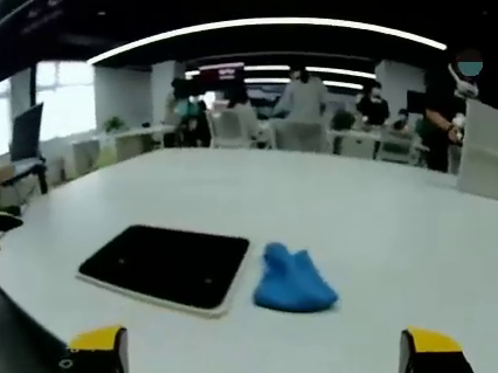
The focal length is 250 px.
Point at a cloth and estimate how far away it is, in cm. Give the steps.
Pixel: (292, 280)
Endpoints: (263, 273), (334, 290)
Size in pixels = √((334 − 263)² + (290 − 273)²) = 73 px
Physical size ≈ 8.4 cm
Depth = focal length × physical size / size in pixels = 250 × 8.4 / 73 = 28.8 cm
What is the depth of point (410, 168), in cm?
96.2
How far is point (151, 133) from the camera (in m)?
4.209
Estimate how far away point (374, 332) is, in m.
0.213
